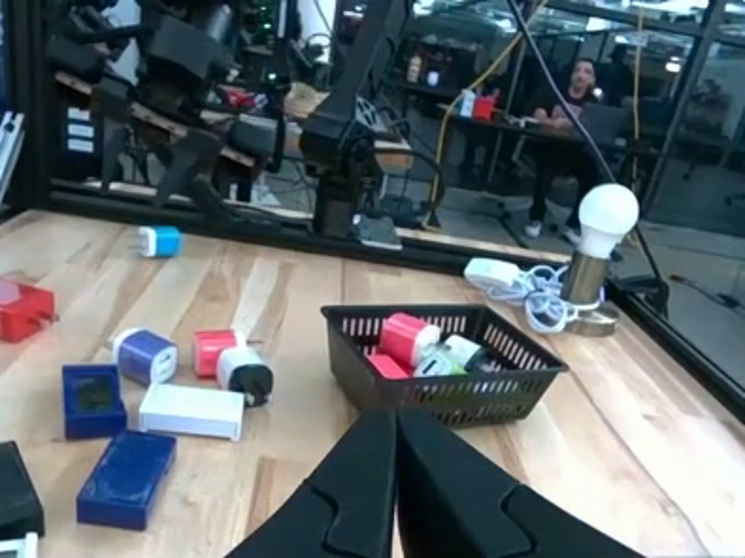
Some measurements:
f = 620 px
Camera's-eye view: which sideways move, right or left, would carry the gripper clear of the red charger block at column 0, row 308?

right

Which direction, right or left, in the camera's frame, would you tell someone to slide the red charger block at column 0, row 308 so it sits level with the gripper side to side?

right

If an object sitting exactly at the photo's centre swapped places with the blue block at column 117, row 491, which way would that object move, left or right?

left

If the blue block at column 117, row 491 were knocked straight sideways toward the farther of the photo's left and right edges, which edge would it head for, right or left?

right

